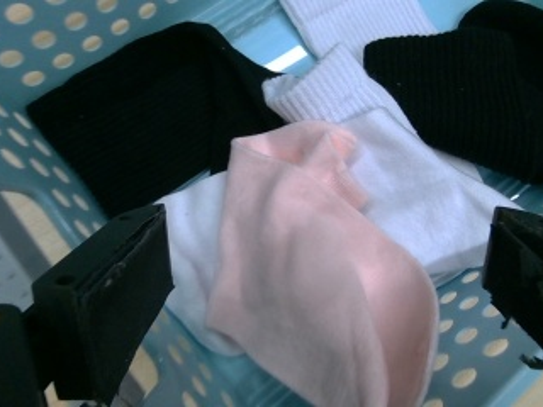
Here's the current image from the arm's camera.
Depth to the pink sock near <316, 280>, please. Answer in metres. approximately 0.138 meters
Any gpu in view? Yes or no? no
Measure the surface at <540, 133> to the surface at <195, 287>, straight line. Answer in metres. approximately 0.183 meters
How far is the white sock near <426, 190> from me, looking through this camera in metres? approximately 0.158 meters
